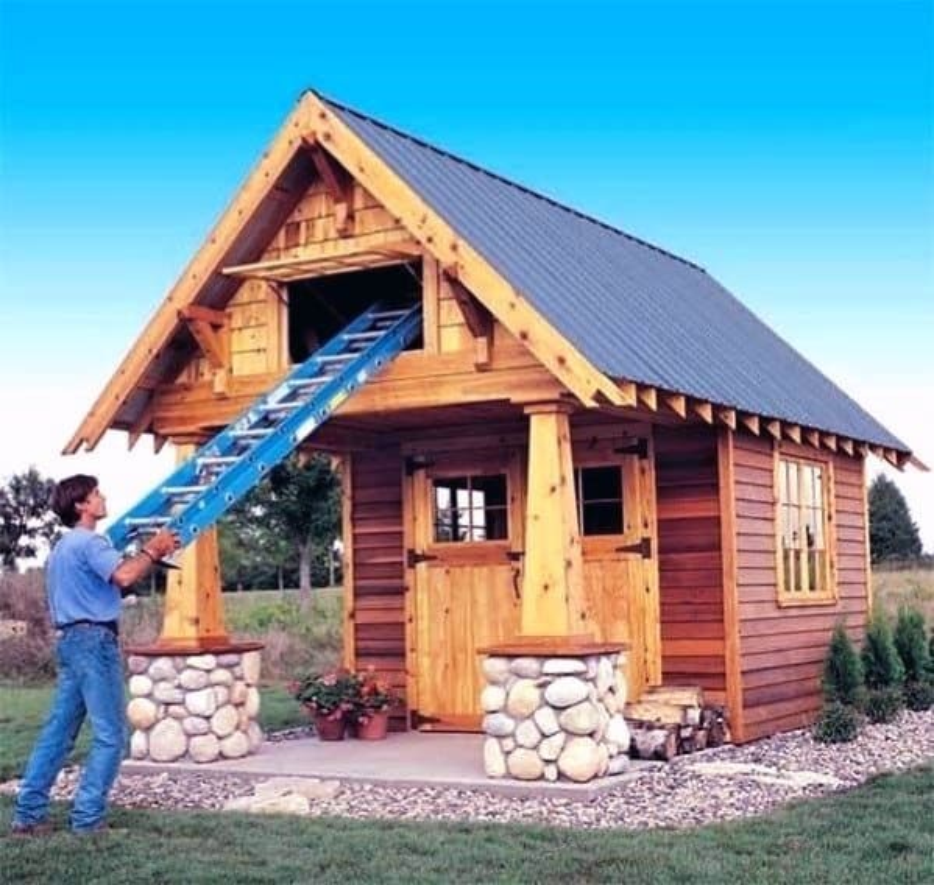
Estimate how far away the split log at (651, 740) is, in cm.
1049.2
